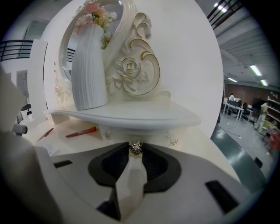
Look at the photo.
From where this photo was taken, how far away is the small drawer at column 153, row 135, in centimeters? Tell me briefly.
Roughly 10.3 cm.

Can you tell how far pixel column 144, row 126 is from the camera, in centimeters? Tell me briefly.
Close to 7.4 cm.

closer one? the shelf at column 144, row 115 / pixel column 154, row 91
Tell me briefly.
The shelf at column 144, row 115 is the nearer one.

